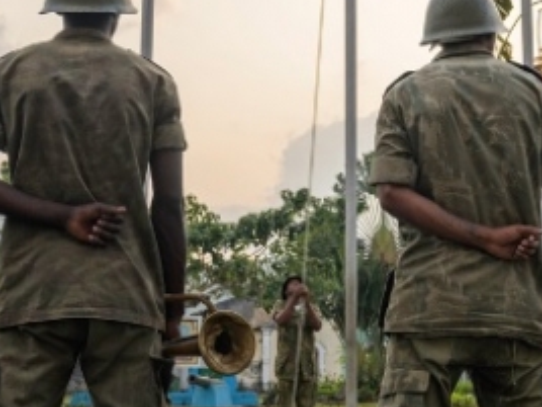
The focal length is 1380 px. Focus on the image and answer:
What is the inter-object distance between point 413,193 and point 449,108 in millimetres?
333

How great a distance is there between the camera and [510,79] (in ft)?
16.1

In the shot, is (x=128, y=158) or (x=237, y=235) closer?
(x=128, y=158)

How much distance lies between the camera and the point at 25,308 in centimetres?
471

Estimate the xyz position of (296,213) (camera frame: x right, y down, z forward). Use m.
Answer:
(1.31, 0.51, 70.73)

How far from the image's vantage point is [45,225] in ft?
15.7

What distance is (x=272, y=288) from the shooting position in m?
66.4

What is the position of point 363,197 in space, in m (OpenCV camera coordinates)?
(3.84, -0.25, 57.48)

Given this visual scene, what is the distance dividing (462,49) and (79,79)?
4.57 feet

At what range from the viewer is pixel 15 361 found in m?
4.72

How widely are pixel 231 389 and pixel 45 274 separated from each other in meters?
38.1

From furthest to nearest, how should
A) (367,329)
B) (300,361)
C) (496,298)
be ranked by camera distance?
1. (367,329)
2. (300,361)
3. (496,298)

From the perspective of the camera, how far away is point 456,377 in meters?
4.66

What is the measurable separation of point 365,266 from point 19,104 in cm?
5392

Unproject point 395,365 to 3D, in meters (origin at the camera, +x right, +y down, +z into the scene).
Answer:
(0.42, 0.55, 4.66)

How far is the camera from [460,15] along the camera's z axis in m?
5.05

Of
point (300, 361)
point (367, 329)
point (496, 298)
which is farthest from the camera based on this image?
point (367, 329)

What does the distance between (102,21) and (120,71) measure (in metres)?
0.30

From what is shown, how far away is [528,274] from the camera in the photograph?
469cm

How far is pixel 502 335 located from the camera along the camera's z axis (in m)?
4.55

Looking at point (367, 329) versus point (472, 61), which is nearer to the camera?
point (472, 61)

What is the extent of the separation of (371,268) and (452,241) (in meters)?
55.3

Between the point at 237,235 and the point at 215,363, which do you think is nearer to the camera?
the point at 215,363
